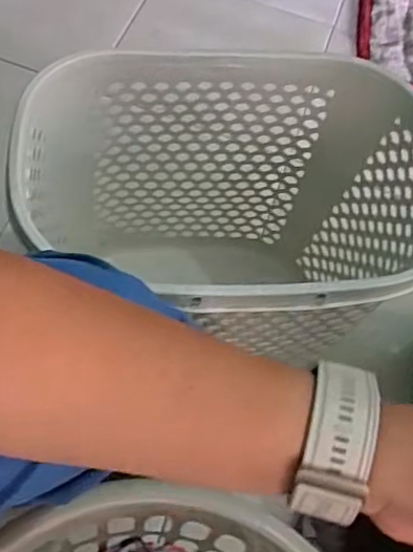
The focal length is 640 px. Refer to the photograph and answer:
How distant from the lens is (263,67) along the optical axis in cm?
73.6

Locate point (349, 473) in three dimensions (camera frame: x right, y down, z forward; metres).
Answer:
(0.058, 0.080, 0.269)

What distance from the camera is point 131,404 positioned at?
27.8cm

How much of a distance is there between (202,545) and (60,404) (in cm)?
37.9

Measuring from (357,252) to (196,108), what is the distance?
28.6 centimetres

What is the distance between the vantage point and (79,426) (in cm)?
28.6

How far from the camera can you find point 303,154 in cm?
86.7

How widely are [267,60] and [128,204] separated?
309mm

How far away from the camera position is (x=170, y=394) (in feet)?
0.907

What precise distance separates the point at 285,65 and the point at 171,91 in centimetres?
13.7

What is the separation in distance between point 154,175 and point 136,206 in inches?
2.82

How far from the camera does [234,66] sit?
733 mm

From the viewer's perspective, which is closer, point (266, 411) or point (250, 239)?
point (266, 411)

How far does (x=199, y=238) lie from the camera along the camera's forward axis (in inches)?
40.35

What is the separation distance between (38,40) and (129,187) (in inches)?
19.33

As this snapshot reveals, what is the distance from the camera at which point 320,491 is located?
271mm

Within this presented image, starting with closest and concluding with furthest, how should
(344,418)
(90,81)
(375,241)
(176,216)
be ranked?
(344,418) < (90,81) < (375,241) < (176,216)

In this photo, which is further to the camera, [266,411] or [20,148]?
[20,148]

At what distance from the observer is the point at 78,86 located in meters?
0.710

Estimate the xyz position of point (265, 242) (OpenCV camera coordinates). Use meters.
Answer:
(0.095, -0.054, 1.036)

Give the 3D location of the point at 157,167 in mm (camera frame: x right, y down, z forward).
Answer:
(-67, -149, 870)

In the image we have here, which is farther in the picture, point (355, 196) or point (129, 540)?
point (355, 196)

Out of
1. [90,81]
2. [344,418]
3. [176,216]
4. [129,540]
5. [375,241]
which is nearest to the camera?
[344,418]
